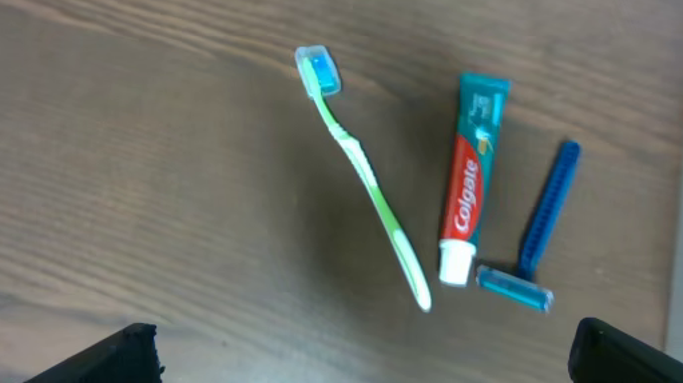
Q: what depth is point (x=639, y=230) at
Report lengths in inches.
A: ~10.8 inches
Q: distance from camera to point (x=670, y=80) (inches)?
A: ~12.0 inches
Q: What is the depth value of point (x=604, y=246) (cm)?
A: ~27.2 centimeters
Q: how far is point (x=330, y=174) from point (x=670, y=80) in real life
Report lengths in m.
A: ~0.256 meters
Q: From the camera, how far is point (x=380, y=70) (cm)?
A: ~31.1 centimeters
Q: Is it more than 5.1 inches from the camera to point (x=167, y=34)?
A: yes
